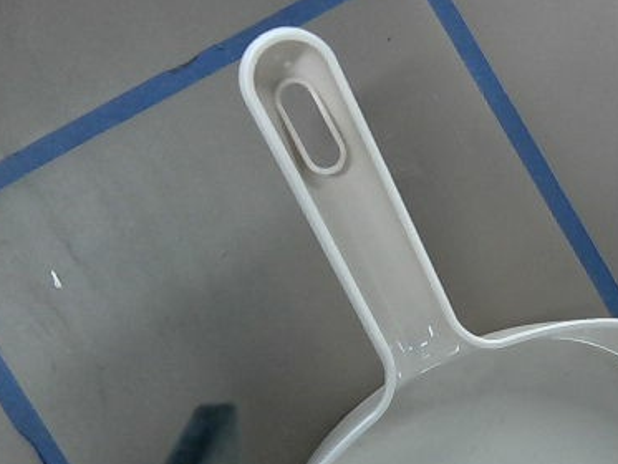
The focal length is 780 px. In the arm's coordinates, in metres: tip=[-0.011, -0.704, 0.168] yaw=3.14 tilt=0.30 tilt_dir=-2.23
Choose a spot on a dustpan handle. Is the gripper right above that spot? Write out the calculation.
Dustpan handle: at (292, 82)
Spot straight below the gripper: (383, 331)
Offset right in the image ~ -0.034 m
Offset up in the image ~ 0.101 m
Image right, in the arm's axes = (cos(yaw), sin(yaw)) = (cos(3.14), sin(3.14)) = (-1.000, 0.002)
Image up, in the arm's axes = (-sin(yaw), cos(yaw)) = (-0.002, -1.000)
Move = offset right * image right + offset up * image up = -0.034 * (-1.000, 0.002) + 0.101 * (-0.002, -1.000) = (0.034, -0.101) m
Target = tip + move = (-0.011, -0.704) + (0.034, -0.101) = (0.023, -0.805) m
Length of the move = sqrt(0.034**2 + (-0.101)**2) = 0.107 m
Lined up (within 0.02 m)? 0.107 >= 0.02, so no
